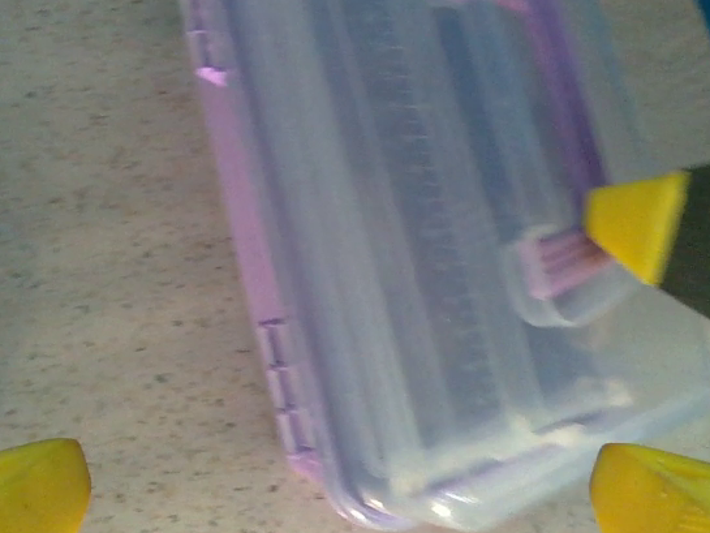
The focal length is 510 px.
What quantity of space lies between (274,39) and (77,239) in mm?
129

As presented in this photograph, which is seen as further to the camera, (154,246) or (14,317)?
(154,246)

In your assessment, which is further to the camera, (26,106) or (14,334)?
(26,106)

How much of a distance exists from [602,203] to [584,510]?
0.743ft

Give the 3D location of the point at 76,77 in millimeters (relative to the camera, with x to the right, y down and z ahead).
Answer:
(-133, -90, 237)

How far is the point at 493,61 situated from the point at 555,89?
0.098 feet

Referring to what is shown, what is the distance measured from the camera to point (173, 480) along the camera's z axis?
0.216m

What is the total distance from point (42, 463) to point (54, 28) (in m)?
0.236

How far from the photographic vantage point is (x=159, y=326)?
228mm

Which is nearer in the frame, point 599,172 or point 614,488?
point 614,488

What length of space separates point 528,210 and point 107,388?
186 millimetres

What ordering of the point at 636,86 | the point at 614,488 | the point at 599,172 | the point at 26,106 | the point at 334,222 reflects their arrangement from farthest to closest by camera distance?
the point at 636,86 → the point at 26,106 → the point at 599,172 → the point at 334,222 → the point at 614,488

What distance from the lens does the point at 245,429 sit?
0.235 metres

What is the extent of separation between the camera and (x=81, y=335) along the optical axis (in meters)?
0.213

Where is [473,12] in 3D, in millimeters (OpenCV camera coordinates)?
(44, -95, 193)

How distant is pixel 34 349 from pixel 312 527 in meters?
0.149

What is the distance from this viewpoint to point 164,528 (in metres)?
0.210

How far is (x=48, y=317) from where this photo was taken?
8.24 inches

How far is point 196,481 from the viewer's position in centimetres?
22.0

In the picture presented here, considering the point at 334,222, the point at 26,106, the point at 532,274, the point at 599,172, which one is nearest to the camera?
the point at 334,222

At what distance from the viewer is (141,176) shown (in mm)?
241

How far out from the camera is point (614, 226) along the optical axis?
17.2cm

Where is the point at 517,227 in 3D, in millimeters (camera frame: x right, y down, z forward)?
(57, -14, 182)
